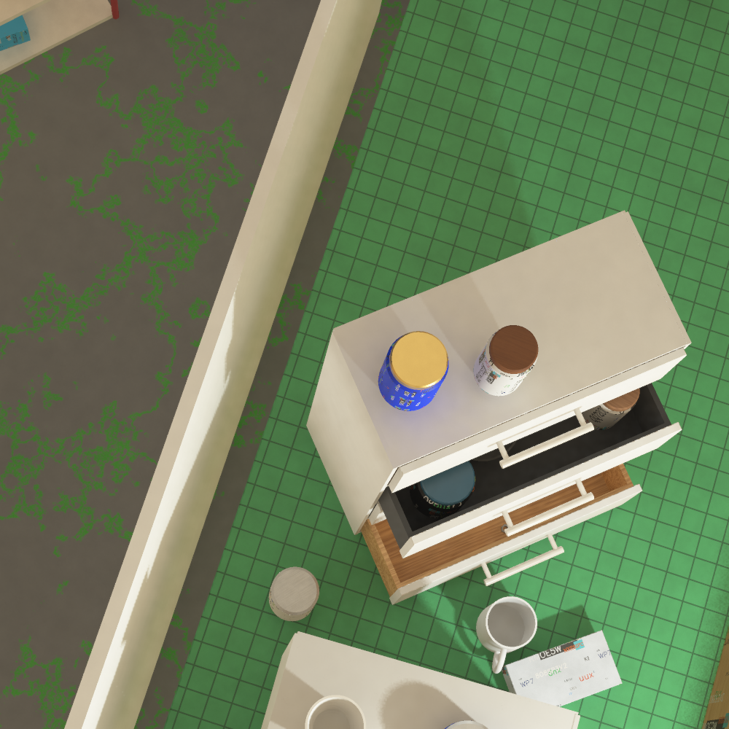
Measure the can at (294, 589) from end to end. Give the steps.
Actual span ~ 8.9 cm
Opposite edges: (283, 619), (304, 568)
Span in the image = sqrt((304 - 283)**2 + (619 - 568)**2) = 55 px
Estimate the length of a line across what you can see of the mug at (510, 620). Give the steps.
Actual span ~ 9.7 cm
Opposite edges: (485, 647), (528, 603)
Span in the image = sqrt((528 - 485)**2 + (647 - 603)**2) = 62 px
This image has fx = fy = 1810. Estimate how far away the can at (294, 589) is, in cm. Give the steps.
Depth = focal length * actual span / span in the image = 1810 * 8.9 / 55 = 292.9 cm
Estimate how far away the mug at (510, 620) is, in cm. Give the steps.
Depth = focal length * actual span / span in the image = 1810 * 9.7 / 62 = 283.2 cm
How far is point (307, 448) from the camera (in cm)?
293.0
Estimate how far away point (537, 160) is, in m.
3.077
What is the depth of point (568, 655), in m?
2.837
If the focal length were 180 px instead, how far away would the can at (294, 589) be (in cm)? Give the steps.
Depth = focal length * actual span / span in the image = 180 * 8.9 / 55 = 29.1 cm
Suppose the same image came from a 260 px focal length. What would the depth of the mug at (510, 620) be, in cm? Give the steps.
Depth = focal length * actual span / span in the image = 260 * 9.7 / 62 = 40.7 cm
